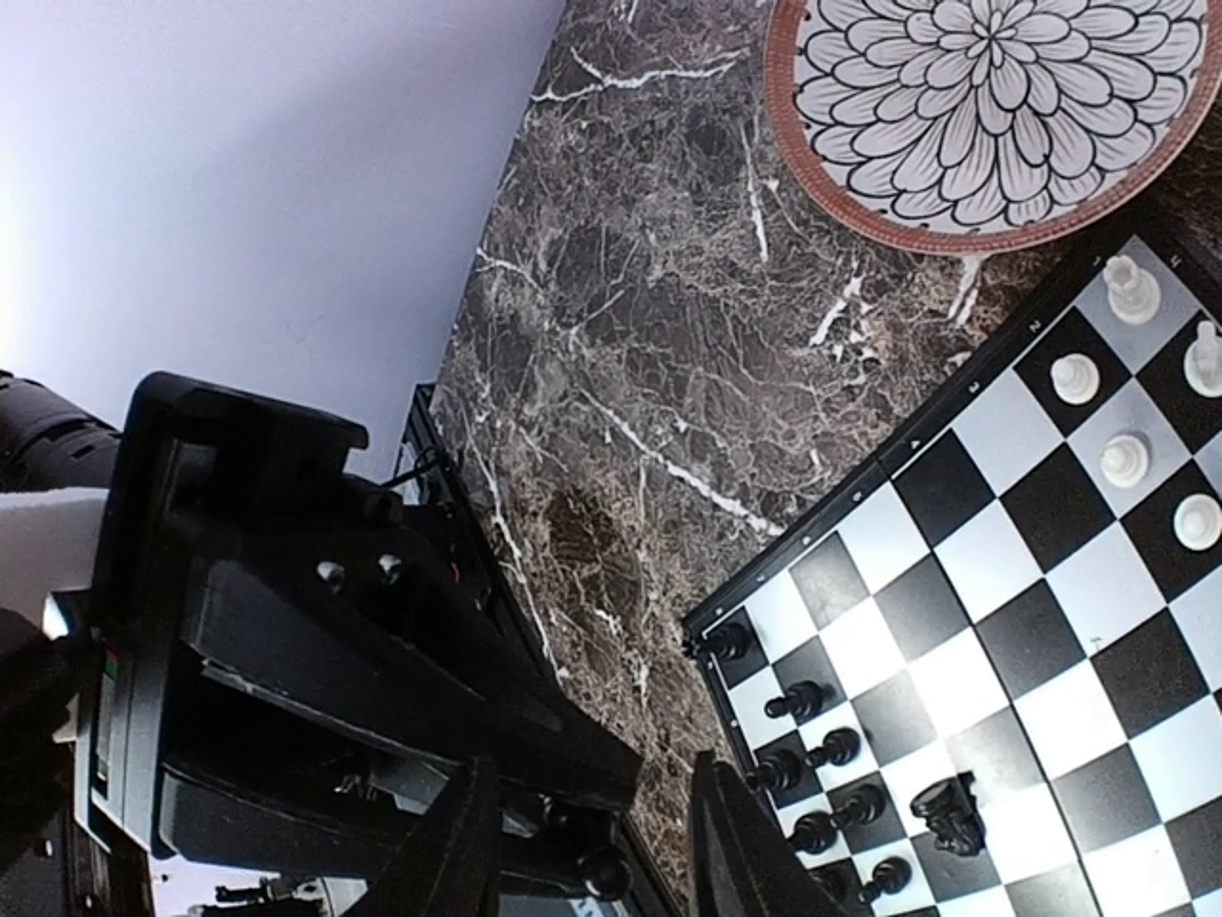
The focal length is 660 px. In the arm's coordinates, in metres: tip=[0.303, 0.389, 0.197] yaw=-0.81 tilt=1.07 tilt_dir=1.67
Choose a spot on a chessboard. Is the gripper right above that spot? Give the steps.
Chessboard: pixel (999, 612)
Spot straight below the gripper: (1001, 644)
Error right in the picture: about -0.001 m
Error up in the picture: about 0.012 m
Picture right, in the arm's axes = (cos(yaw), sin(yaw)) = (cos(-0.81), sin(-0.81)) = (0.689, -0.724)
Picture up, in the arm's axes = (-sin(yaw), cos(yaw)) = (0.724, 0.689)
Move = error right * picture right + error up * picture up = -0.001 * (0.689, -0.724) + 0.012 * (0.724, 0.689) = (0.008, 0.009) m
Goal = tip + move = (0.303, 0.389) + (0.008, 0.009) = (0.311, 0.398) m
Length of the move = sqrt(0.008^2 + 0.009^2) = 0.012 m
Lined up (within 0.02 m)? 0.012 < 0.02, so yes
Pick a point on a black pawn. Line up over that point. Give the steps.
Black pawn: pixel (804, 698)
Spot straight below the gripper: (1001, 644)
Error right in the picture: about -0.085 m
Error up in the picture: about -0.027 m
Picture right, in the arm's axes = (cos(yaw), sin(yaw)) = (cos(-0.81), sin(-0.81)) = (0.689, -0.724)
Picture up, in the arm's axes = (-sin(yaw), cos(yaw)) = (0.724, 0.689)
Move = error right * picture right + error up * picture up = -0.085 * (0.689, -0.724) + (-0.027) * (0.724, 0.689) = (-0.078, 0.043) m
Goal = tip + move = (0.303, 0.389) + (-0.078, 0.043) = (0.225, 0.432) m
Length of the move = sqrt((-0.078)^2 + 0.043^2) = 0.089 m
Already lined up (within 0.02 m)? 0.089 >= 0.02, so no
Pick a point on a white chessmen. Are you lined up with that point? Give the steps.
White chessmen: pixel (1135, 297)
Spot straight below the gripper: (1001, 644)
Error right in the picture: about 0.060 m
Error up in the picture: about 0.106 m
Picture right, in the arm's axes = (cos(yaw), sin(yaw)) = (cos(-0.81), sin(-0.81)) = (0.689, -0.724)
Picture up, in the arm's axes = (-sin(yaw), cos(yaw)) = (0.724, 0.689)
Move = error right * picture right + error up * picture up = 0.060 * (0.689, -0.724) + 0.106 * (0.724, 0.689) = (0.118, 0.030) m
Goal = tip + move = (0.303, 0.389) + (0.118, 0.030) = (0.421, 0.419) m
Length of the move = sqrt(0.118^2 + 0.030^2) = 0.122 m
Lined up (within 0.02 m)? 0.122 >= 0.02, so no
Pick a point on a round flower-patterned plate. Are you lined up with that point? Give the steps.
Round flower-patterned plate: pixel (948, 125)
Spot straight below the gripper: (1001, 644)
Error right in the picture: about 0.003 m
Error up in the picture: about 0.199 m
Picture right, in the arm's axes = (cos(yaw), sin(yaw)) = (cos(-0.81), sin(-0.81)) = (0.689, -0.724)
Picture up, in the arm's axes = (-sin(yaw), cos(yaw)) = (0.724, 0.689)
Move = error right * picture right + error up * picture up = 0.003 * (0.689, -0.724) + 0.199 * (0.724, 0.689) = (0.146, 0.135) m
Goal = tip + move = (0.303, 0.389) + (0.146, 0.135) = (0.449, 0.524) m
Length of the move = sqrt(0.146^2 + 0.135^2) = 0.199 m
Lined up (within 0.02 m)? 0.199 >= 0.02, so no
